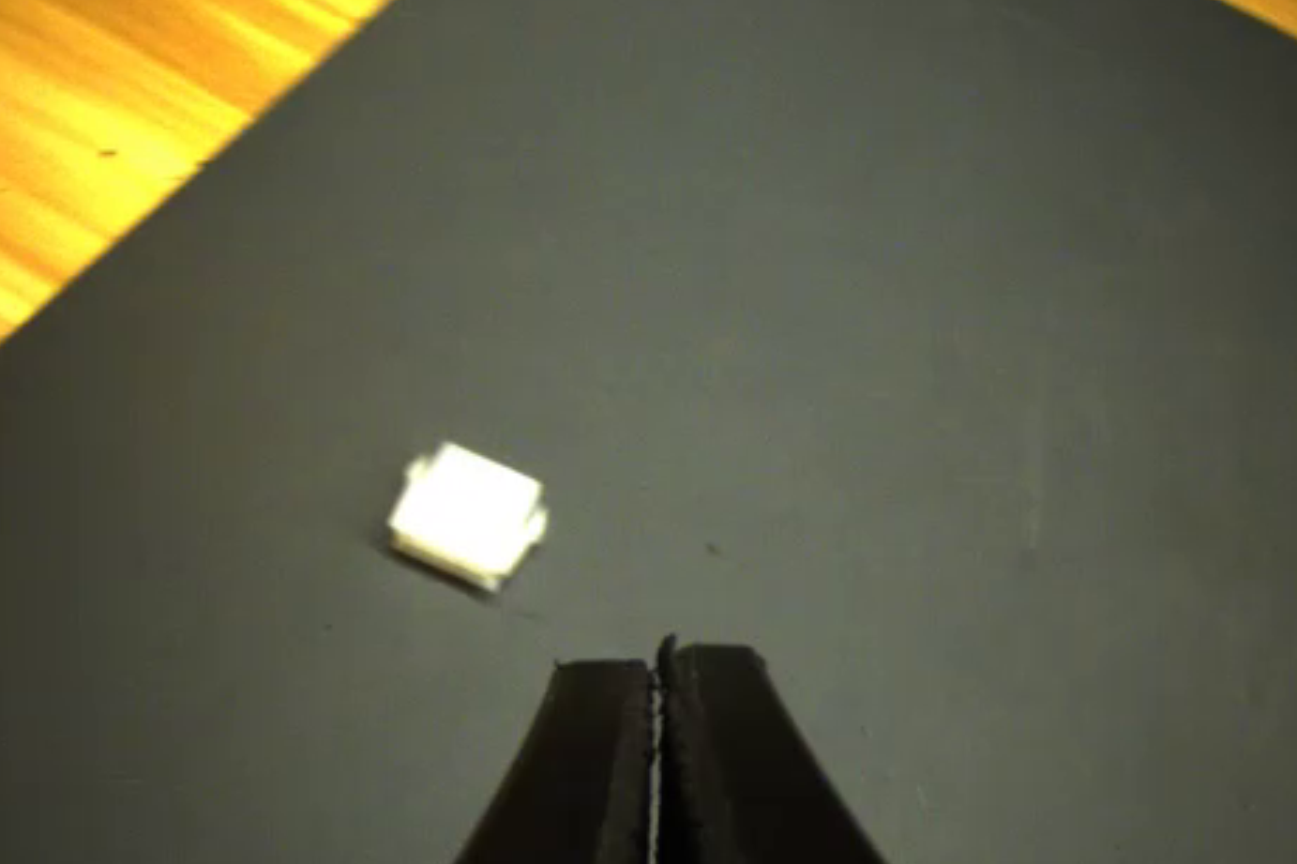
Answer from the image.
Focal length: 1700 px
Does the white terminal stretch wider than 0.011 m? Yes or no?
yes

At what distance from the camera does the white terminal appear? No need to be exact.
around 0.30 m

